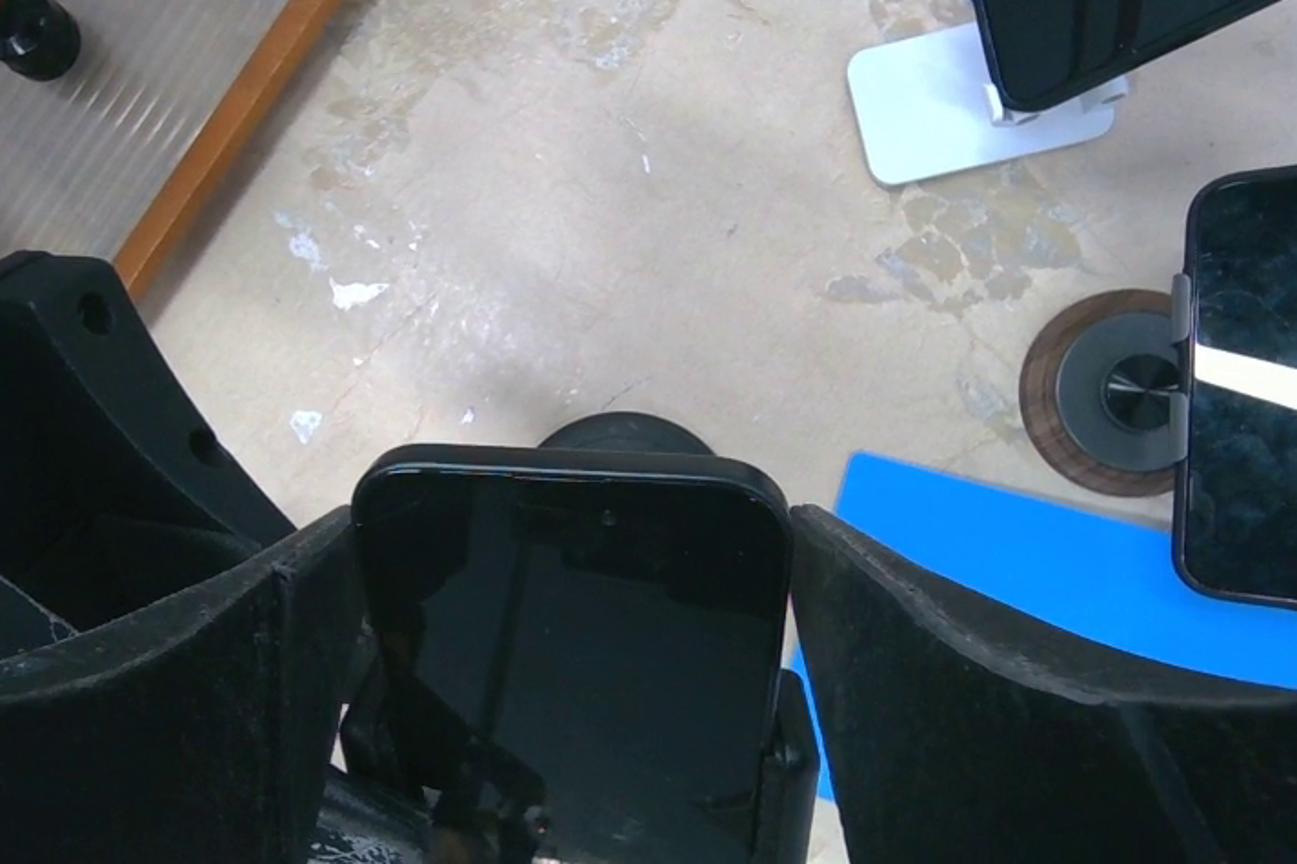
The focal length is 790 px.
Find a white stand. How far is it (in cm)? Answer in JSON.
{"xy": [937, 122], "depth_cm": 36.2}
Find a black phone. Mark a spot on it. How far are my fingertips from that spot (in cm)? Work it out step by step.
Where the fingertips would meet: pixel (577, 521), depth ≈ 15.0 cm
Black phone: pixel (1259, 477), depth ≈ 26.6 cm
Ahead = object depth - fingertip depth = 26.6 - 15.0 = 11.6 cm
Right of the fingertips ≈ 23.2 cm
Down from the fingertips ≈ -0.3 cm
Straight-line distance = sqrt(ahead^2 + right^2 + down^2) = sqrt(11.6^2 + 23.2^2 + (-0.3)^2) = 25.9 cm
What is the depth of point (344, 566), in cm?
13.4
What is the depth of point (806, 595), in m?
0.139
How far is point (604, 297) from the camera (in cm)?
38.5
